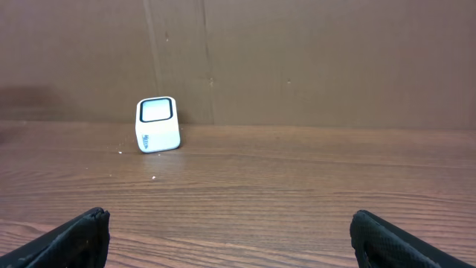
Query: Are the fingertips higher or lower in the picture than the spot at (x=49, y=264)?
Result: Higher.
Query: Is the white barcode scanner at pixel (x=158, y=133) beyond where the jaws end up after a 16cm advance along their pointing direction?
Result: Yes.
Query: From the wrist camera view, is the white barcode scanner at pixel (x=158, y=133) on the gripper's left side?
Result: Yes.
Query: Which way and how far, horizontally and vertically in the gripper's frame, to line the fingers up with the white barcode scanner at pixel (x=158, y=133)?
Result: Left: 16.8cm, down: 14.2cm.
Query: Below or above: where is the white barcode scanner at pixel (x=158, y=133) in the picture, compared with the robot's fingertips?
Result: Above.
